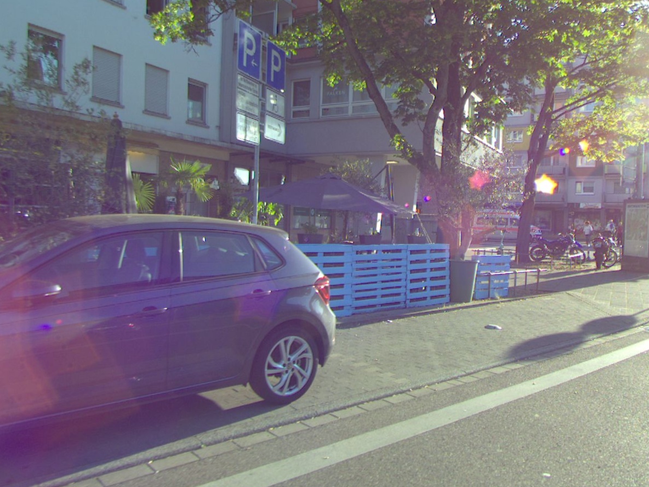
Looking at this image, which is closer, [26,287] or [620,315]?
[26,287]

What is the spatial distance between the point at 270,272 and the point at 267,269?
0.04m

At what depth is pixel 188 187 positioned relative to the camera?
13829 millimetres

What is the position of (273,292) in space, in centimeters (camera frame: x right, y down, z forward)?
(-40, 37, 430)

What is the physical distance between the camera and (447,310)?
880cm

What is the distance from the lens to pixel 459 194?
9.77 meters

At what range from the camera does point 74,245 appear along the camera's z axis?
11.7 ft

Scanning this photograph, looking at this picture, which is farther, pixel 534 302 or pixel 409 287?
pixel 534 302

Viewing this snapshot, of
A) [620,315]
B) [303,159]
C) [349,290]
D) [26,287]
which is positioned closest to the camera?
[26,287]

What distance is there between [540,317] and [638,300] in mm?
3499

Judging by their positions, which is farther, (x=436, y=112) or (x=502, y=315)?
(x=436, y=112)

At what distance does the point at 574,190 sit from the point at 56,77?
60042mm

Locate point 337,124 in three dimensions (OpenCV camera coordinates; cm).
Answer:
(56, -495, 2324)

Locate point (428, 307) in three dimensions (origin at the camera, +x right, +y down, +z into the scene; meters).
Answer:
(1.68, 0.99, 8.83)

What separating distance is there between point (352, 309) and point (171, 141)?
12355 millimetres

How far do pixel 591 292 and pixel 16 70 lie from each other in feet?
37.3

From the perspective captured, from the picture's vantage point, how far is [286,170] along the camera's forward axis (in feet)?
81.0

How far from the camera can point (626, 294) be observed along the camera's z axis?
11799 millimetres

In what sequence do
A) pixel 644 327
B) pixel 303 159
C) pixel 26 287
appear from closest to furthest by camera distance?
pixel 26 287, pixel 644 327, pixel 303 159

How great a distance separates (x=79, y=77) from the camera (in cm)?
553

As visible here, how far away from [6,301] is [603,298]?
428 inches

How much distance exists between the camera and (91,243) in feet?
12.1

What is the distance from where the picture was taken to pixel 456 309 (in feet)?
29.5
